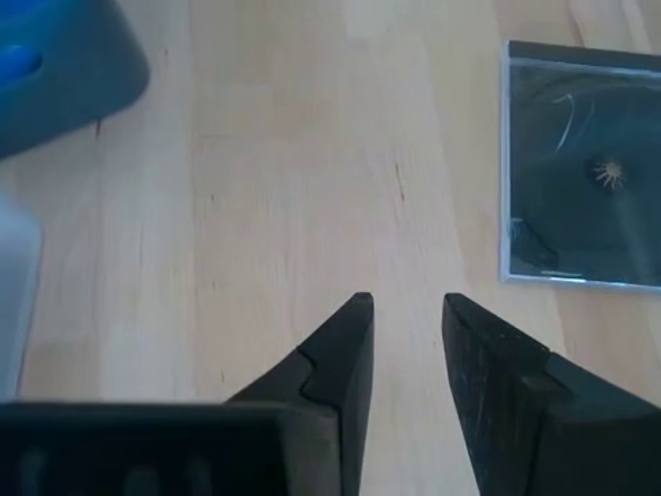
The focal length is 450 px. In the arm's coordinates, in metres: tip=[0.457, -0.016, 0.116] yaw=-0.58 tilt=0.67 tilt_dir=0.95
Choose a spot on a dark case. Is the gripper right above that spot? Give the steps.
Dark case: pixel (614, 174)
Spot straight below the gripper: (376, 360)
Gap right in the image ~ 0.136 m
Gap up in the image ~ 0.101 m
Image right, in the arm's axes = (cos(yaw), sin(yaw)) = (cos(-0.58), sin(-0.58)) = (0.836, -0.548)
Image up, in the arm's axes = (-sin(yaw), cos(yaw)) = (0.548, 0.836)
Move = gap right * image right + gap up * image up = 0.136 * (0.836, -0.548) + 0.101 * (0.548, 0.836) = (0.169, 0.010) m
New position = tip + move = (0.457, -0.016) + (0.169, 0.010) = (0.626, -0.006) m
Distance to move = sqrt(0.169**2 + 0.010**2) = 0.169 m
Lined up (within 0.02 m)? 0.169 >= 0.02, so no
